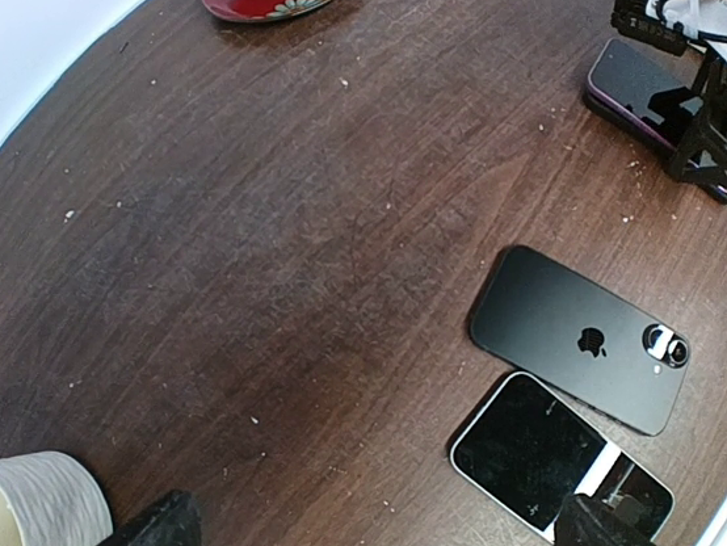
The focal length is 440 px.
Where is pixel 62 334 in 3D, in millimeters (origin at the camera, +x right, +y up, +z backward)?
(-233, -44, -286)

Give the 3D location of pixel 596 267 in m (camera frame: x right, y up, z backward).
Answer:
(0.152, 0.005, -0.263)

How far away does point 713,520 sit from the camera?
0.203m

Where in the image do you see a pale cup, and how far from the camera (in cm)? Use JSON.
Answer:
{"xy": [24, 519], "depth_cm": 17.1}

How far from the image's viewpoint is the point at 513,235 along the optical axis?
0.899ft

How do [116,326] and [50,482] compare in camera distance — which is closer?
[50,482]

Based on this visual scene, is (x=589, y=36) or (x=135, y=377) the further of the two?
(x=589, y=36)

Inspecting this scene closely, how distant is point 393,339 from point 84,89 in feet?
1.265

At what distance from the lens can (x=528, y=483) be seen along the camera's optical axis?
0.739 ft

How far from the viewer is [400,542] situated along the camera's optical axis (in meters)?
0.227

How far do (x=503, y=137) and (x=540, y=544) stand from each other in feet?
0.891

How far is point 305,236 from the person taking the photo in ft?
0.941

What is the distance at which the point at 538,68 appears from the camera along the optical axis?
31.2 centimetres

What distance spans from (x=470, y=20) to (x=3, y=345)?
0.488m

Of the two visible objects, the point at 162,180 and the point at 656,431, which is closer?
the point at 656,431

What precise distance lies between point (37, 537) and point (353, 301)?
244 millimetres

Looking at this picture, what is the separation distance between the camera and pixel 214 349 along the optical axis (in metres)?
0.271

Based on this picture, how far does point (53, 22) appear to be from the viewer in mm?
342
